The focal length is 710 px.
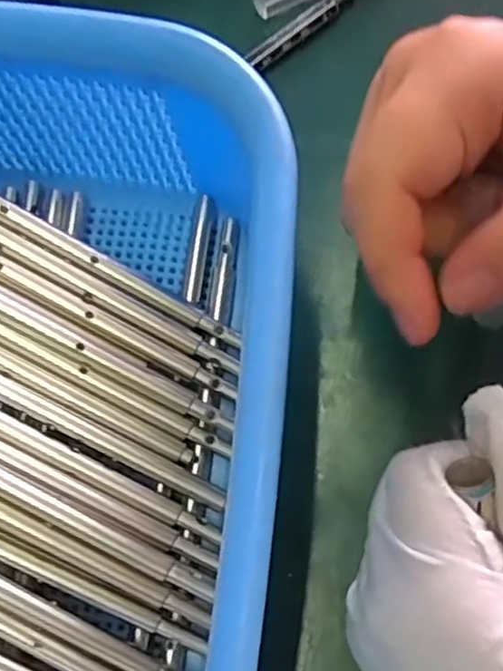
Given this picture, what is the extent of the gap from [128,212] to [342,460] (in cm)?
12.3

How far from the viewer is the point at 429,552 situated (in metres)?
0.169

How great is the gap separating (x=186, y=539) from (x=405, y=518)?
0.277ft

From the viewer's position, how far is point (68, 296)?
0.793 ft

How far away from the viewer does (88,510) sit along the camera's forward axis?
22.7cm

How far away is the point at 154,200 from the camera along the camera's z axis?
0.279 metres

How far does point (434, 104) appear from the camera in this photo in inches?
6.50

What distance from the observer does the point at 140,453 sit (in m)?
0.235

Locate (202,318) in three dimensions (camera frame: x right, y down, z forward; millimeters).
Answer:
(-15, -5, 250)

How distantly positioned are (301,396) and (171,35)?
12.3 centimetres

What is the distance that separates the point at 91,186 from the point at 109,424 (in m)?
0.098

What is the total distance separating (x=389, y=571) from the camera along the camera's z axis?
178 mm

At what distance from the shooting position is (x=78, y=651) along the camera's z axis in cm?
21.9

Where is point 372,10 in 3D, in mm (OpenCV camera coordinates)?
(52, -133, 301)

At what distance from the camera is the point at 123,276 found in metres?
0.246

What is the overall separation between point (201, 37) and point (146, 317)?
3.47 inches

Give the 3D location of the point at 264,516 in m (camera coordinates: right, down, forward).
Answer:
(0.004, 0.046, 0.178)
